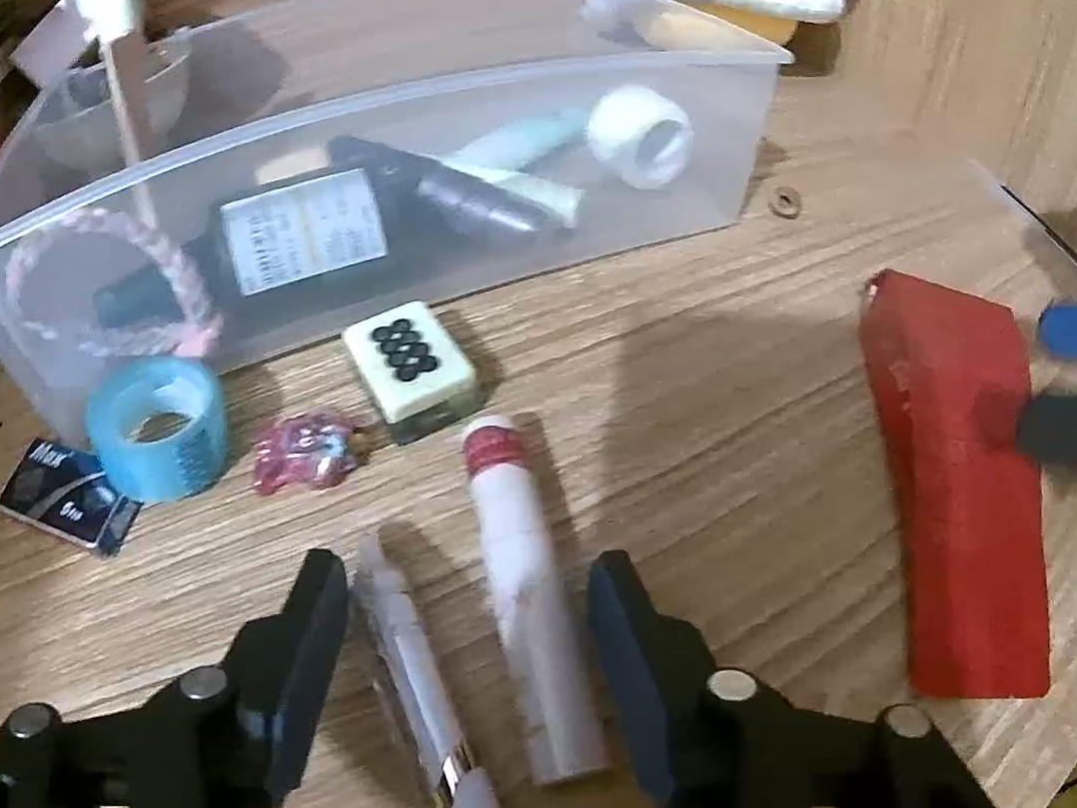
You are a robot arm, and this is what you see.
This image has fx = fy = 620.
Prompt: Of the blue tape roll at (156, 422) and the pale tube at (540, 639), which lies nearer to the camera?
Options: the pale tube | the blue tape roll
Response: the pale tube

Prompt: I want to know how far the blue tape roll at (156, 422) is from the pale tube at (540, 639).
Options: 6.0 cm | 13.0 cm
Response: 13.0 cm

Prompt: Before I do anything, I need to know how wide the pale tube at (540, 639) is. (Unit: centimeters)
Response: 1.5 cm

